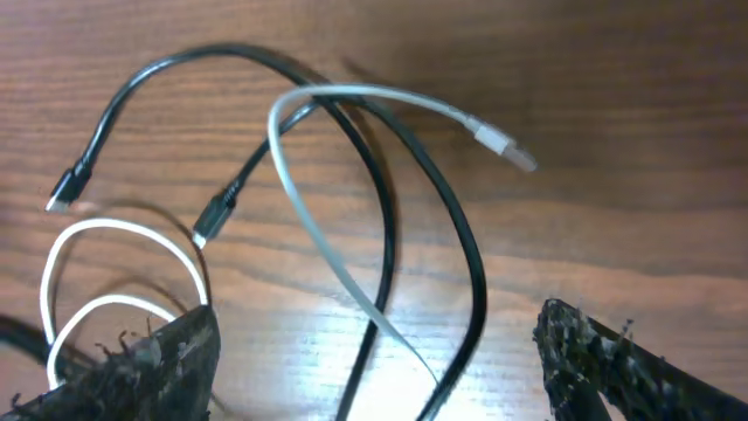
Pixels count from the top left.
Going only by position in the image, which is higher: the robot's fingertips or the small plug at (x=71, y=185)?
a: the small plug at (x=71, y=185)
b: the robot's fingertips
a
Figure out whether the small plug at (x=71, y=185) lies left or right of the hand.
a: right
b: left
b
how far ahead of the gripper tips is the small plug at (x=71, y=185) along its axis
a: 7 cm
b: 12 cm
b
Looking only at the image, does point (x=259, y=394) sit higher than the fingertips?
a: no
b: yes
a
